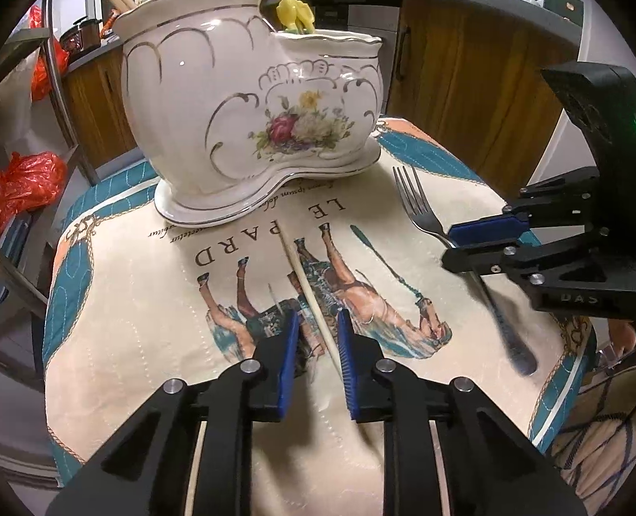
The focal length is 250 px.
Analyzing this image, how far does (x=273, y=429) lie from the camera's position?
0.094 meters

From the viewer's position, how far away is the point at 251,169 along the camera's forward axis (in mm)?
140

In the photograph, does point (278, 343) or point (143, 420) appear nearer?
point (143, 420)

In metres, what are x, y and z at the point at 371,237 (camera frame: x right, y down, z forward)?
(0.036, -0.014, 0.166)

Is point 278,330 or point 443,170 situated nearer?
point 278,330

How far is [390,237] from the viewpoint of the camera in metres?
0.166

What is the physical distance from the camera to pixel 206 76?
0.081 meters

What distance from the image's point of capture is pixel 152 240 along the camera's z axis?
0.156 meters

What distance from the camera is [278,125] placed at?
127mm

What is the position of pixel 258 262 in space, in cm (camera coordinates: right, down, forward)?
(-3.6, 0.3, 14.9)

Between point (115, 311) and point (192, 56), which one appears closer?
point (192, 56)

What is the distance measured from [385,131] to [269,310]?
0.244m

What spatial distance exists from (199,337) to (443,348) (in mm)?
131

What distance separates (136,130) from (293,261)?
12.2 centimetres

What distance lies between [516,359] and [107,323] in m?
0.256

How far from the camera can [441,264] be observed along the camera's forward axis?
0.505 feet

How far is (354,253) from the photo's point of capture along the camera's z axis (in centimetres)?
15.7
